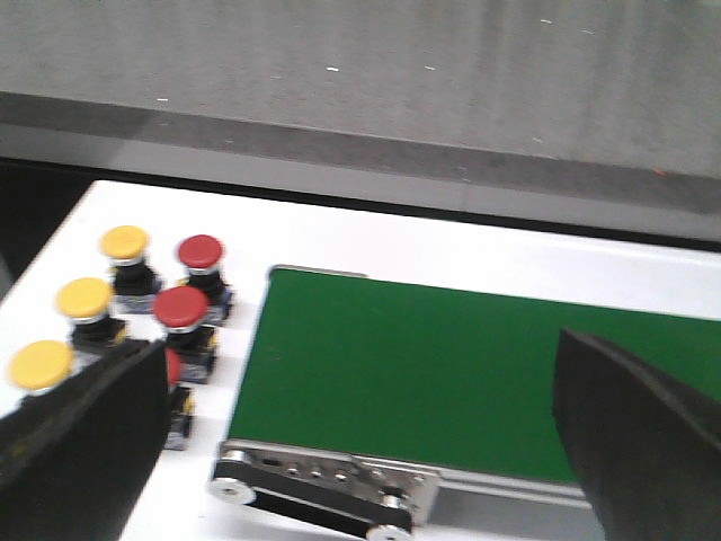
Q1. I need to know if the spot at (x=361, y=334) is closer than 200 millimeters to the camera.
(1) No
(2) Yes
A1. (1) No

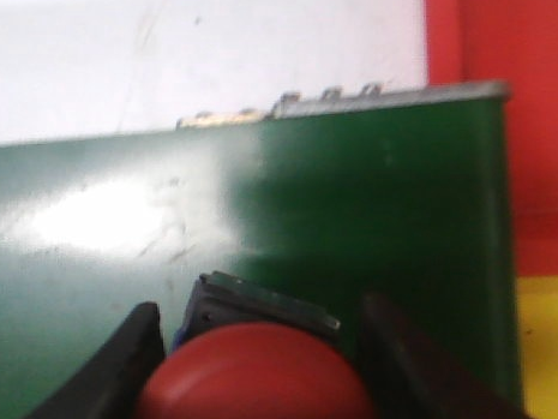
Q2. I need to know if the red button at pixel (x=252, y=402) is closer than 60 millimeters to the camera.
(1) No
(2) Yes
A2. (1) No

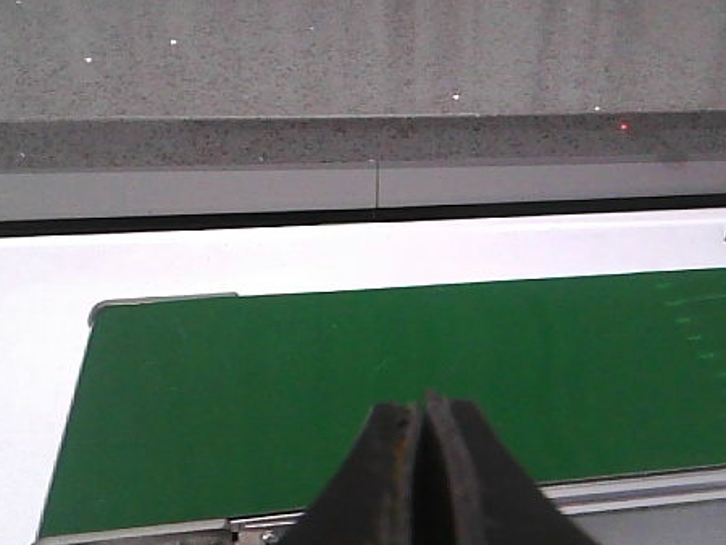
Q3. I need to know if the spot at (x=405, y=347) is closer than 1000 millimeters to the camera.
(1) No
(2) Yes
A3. (2) Yes

